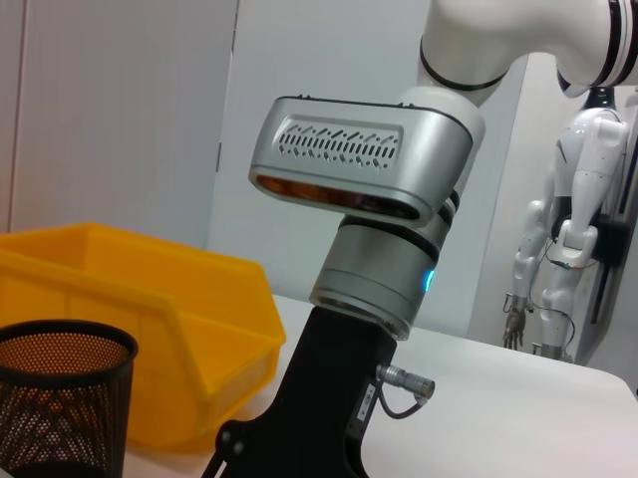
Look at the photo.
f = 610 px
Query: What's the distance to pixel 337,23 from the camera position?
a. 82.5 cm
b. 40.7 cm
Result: a
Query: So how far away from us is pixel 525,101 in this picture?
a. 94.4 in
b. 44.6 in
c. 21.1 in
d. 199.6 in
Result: a
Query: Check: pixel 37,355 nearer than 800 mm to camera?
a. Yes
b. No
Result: a
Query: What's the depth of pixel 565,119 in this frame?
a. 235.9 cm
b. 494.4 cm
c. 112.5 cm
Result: a
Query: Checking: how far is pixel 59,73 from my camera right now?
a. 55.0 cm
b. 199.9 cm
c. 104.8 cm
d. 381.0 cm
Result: a
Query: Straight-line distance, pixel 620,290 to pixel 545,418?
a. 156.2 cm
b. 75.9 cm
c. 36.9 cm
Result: a
